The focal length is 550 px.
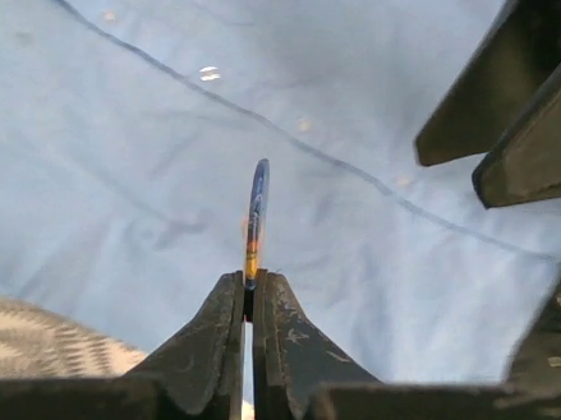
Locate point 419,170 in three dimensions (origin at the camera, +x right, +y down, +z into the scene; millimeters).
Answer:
(114, -33, 456)

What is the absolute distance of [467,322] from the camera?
435mm

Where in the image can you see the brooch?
(256,217)

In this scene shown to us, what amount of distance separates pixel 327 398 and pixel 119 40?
0.427m

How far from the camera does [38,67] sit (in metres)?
0.394

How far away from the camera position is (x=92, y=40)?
411 millimetres

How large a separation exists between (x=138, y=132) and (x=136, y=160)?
0.073ft

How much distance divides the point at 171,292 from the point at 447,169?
0.247 m

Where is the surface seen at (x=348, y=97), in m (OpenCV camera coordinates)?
(0.055, -0.093, 0.456)

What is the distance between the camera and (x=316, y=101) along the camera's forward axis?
448 mm

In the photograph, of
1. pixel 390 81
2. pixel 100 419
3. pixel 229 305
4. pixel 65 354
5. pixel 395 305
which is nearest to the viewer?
pixel 100 419

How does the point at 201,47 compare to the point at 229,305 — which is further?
the point at 201,47

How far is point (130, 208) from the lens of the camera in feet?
1.285

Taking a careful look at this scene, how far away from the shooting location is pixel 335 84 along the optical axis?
45.6 centimetres

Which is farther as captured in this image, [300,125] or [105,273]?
[300,125]

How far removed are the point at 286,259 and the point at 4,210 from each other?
202mm

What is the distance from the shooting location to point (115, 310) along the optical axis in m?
0.376

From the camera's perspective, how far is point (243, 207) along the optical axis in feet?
1.362
